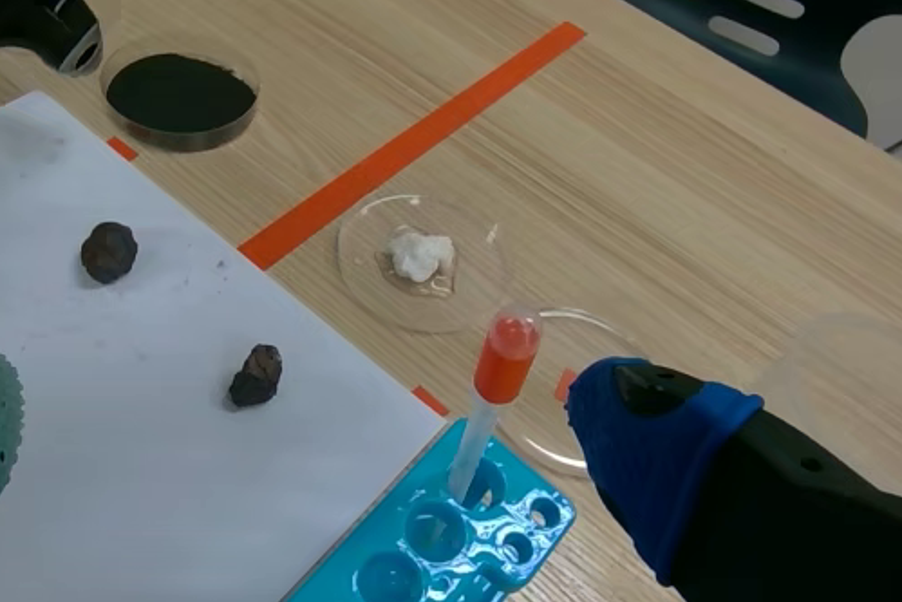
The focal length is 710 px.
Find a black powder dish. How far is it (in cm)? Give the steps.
Location: (181, 96)
Edge pixels: (105, 95), (255, 95)
Size in the image = 255 - 105 = 150 px
True size ≈ 8.5 cm
Depth = focal length · true size / size in the image = 710 · 8.5 / 150 = 40.2 cm
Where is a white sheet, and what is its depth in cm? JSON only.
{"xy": [161, 516], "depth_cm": 28.3}
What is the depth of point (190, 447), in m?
0.300
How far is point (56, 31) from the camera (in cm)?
29.1
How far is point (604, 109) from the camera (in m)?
0.464
